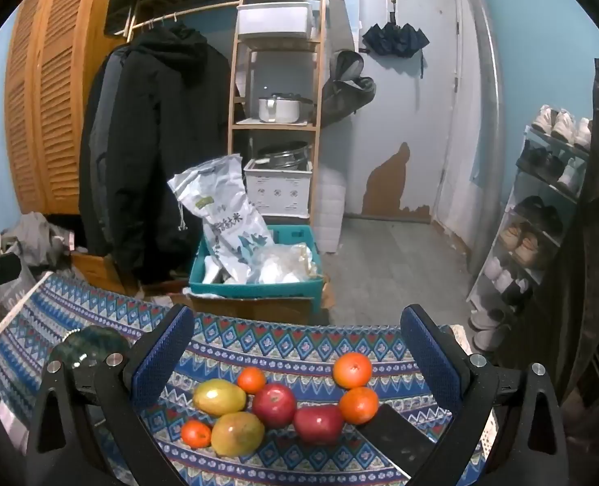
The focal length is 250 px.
1. The patterned cloth at pixel (309,339) or the small orange at pixel (195,434), which one's closer?
[1] the small orange [2] the patterned cloth
1
2. The spot at pixel (147,149) or the spot at pixel (370,175), which one's closer?
[1] the spot at pixel (370,175) [2] the spot at pixel (147,149)
2
3. The spot at pixel (348,81) or the spot at pixel (365,121), which one's closer?
[1] the spot at pixel (365,121) [2] the spot at pixel (348,81)
2
